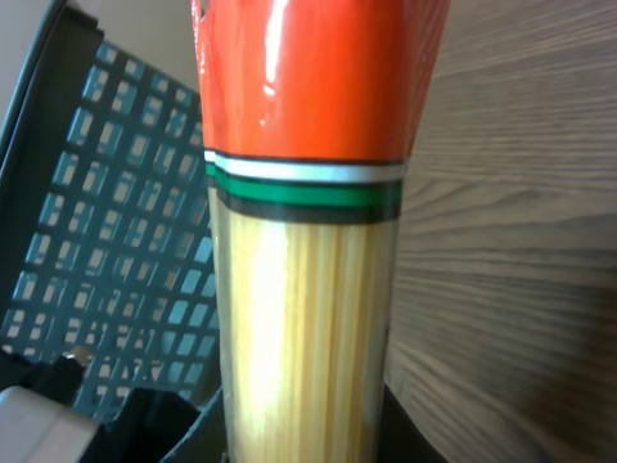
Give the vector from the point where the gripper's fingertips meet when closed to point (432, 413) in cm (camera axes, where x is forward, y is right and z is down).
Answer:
(16.3, 7.8, 7.8)

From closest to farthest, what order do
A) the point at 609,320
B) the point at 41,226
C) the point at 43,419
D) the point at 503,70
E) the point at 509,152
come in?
the point at 43,419, the point at 609,320, the point at 509,152, the point at 503,70, the point at 41,226

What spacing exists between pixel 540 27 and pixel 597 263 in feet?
0.547

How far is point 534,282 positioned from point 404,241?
10.8cm

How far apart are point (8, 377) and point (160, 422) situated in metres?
0.076

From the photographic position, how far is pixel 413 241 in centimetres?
31.6

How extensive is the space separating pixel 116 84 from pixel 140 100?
0.022m

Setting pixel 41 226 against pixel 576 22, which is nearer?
pixel 576 22

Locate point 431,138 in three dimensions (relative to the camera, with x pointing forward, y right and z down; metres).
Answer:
(0.333, 0.098, -0.074)

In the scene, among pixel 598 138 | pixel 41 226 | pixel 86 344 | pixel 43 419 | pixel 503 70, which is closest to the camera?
pixel 43 419

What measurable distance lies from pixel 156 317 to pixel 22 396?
13.29 inches

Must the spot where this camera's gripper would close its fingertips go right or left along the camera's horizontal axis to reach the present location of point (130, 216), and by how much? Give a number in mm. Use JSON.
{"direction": "left", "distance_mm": 158}

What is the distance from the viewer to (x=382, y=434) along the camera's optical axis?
0.204 ft

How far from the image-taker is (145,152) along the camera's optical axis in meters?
0.360

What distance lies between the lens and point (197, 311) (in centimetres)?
43.8

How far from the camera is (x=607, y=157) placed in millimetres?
217

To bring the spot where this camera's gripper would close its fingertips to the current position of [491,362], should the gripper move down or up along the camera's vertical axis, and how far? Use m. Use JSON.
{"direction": "down", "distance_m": 0.039}

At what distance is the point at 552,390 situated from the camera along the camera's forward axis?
0.206 m

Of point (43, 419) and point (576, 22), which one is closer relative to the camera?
point (43, 419)

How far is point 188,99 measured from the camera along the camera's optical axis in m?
0.371

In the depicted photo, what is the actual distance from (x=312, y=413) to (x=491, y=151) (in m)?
0.268

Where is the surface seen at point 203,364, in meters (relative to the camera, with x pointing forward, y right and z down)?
(0.460, -0.116, 0.147)

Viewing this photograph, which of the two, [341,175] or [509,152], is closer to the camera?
[341,175]

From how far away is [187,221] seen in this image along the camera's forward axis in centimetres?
40.1

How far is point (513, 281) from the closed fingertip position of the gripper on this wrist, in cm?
18.7

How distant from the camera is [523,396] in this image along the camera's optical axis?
0.216 m

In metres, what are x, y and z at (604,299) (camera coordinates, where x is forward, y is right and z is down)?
(0.199, 0.141, 0.032)
